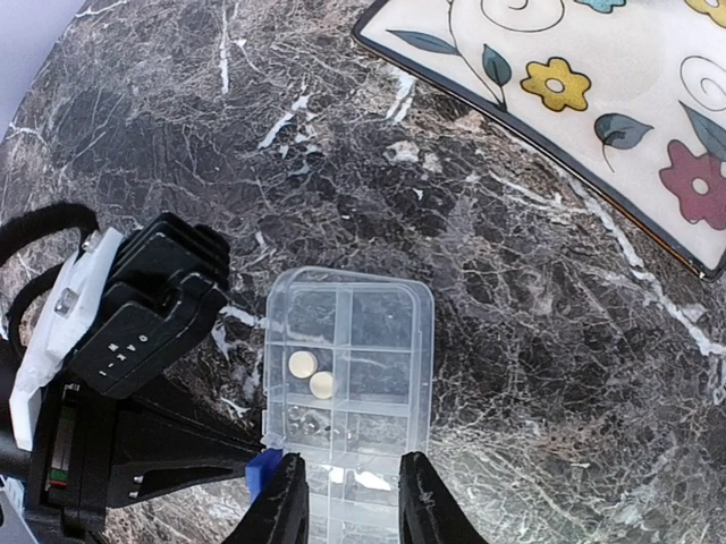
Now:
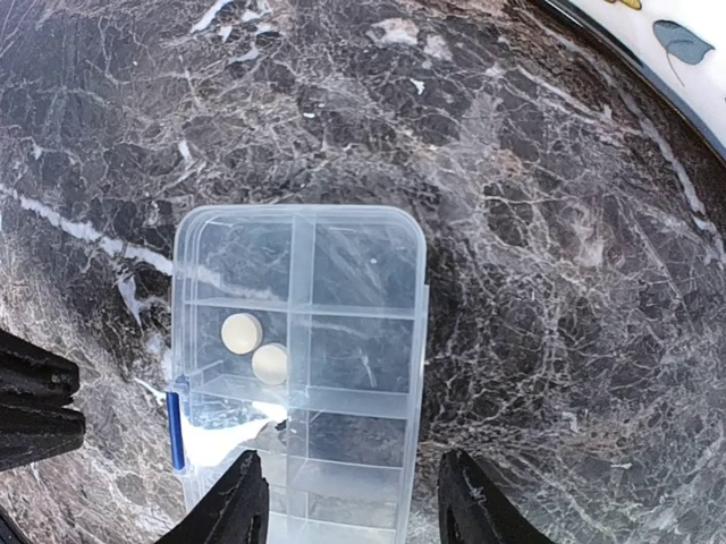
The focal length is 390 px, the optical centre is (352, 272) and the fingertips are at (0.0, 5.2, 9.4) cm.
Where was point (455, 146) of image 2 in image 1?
[443, 236]
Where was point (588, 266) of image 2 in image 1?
[540, 315]
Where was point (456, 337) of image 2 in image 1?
[445, 366]
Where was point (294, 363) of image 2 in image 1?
[337, 384]
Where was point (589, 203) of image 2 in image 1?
[541, 269]
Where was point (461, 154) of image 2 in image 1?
[447, 242]
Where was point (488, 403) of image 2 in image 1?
[469, 412]
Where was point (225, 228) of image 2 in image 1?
[291, 294]
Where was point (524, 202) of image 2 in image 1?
[492, 272]
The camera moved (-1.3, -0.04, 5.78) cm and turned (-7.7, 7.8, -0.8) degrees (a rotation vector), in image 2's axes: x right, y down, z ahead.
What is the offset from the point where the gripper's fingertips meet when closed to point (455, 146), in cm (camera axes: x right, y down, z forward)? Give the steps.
Same point in image 1: (443, 236)
Lens distortion: small
Corrected for the turn = (443, 236) rotated by (7.7, -7.8, 0.8) degrees = (391, 184)
Parallax in x = 391 - 455 = -64 px
Pixels from centre = 391 - 352 = 39 px
Depth = (focal length · move right - pixels from centre · move ahead) / parallax = (390 · (-1.3) - 39 · 5.78) / (-64) = (-507 - 225.42) / (-64) = -732.42 / (-64) = 11.4 cm
Right of the camera ≈ 3.2 cm
Down from the camera ≈ -3.9 cm
From the fingertips = (right, down, depth) - fingertips = (3.2, -3.9, 11.4) - (0.0, 5.2, 9.4) = (3.2, -9.1, 2.0) cm
If I closed now, would that point be between the fingertips? no
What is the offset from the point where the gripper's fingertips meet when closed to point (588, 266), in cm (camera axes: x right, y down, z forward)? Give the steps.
Same point in image 1: (540, 315)
Lens distortion: too large to triangulate
Estimated depth ≈ 10.2 cm
Right of the camera ≈ 7.1 cm
Down from the camera ≈ -0.2 cm
From the fingertips = (right, down, depth) - fingertips = (7.1, -0.2, 10.2) - (0.0, 5.2, 9.4) = (7.1, -5.4, 0.8) cm
If I closed now, would that point be between the fingertips? no
